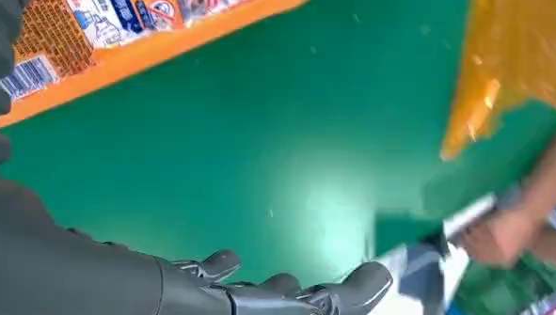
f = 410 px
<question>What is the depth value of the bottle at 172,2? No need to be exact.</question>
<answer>0.22 m</answer>
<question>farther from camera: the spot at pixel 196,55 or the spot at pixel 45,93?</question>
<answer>The spot at pixel 196,55</answer>
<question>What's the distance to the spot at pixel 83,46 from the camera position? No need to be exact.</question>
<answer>0.21 m</answer>
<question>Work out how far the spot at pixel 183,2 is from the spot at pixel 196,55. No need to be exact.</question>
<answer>0.09 m</answer>
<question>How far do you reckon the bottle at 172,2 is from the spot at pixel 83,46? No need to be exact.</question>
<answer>0.05 m</answer>
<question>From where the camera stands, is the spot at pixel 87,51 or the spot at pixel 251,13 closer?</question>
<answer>The spot at pixel 87,51</answer>
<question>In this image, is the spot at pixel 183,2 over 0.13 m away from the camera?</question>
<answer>Yes</answer>
